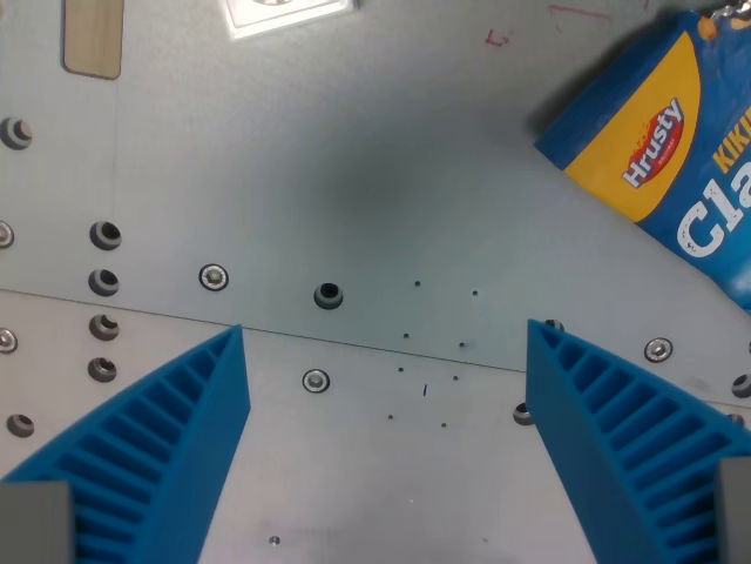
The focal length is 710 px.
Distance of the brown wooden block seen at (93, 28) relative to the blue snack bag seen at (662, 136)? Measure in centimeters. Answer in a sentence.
I get 30.2 centimeters.

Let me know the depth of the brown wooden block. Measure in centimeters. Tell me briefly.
About 37.5 centimeters from the camera.

